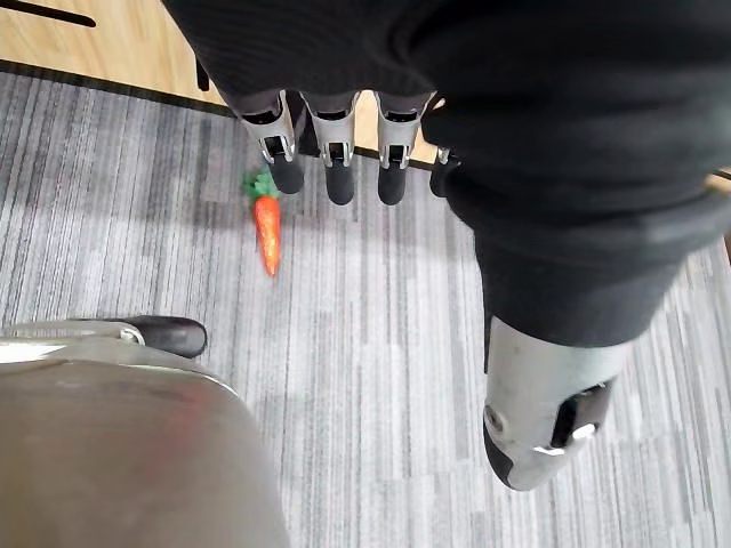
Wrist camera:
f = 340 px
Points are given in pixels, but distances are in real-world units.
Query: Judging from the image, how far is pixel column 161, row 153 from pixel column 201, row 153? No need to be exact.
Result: Approximately 6cm
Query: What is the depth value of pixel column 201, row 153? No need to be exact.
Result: Approximately 64cm
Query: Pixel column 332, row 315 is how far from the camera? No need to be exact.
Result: Approximately 67cm
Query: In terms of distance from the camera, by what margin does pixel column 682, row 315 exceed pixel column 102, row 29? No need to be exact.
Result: Approximately 62cm
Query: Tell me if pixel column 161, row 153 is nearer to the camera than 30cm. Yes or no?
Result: No
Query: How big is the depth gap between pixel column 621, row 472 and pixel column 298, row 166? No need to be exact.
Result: Approximately 69cm
